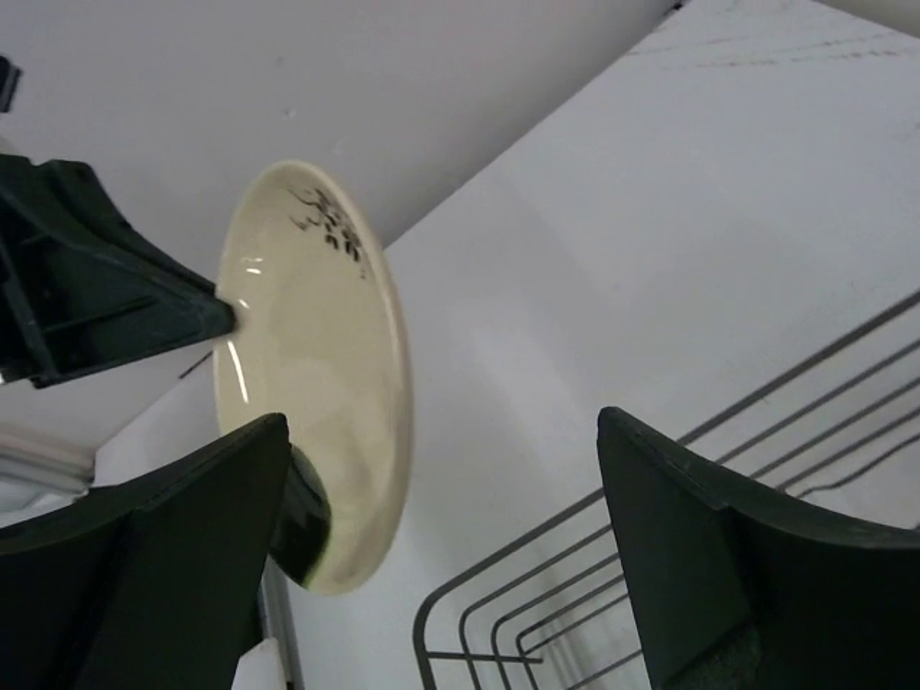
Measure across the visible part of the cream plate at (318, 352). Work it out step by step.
Actual span ~ 14.4 cm
Edges: (292, 161), (332, 593)
Apparent span = sqrt((332 - 292)**2 + (593 - 161)**2) = 434 px
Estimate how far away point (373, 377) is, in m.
0.187
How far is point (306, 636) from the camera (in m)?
0.487
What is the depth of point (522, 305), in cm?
52.4
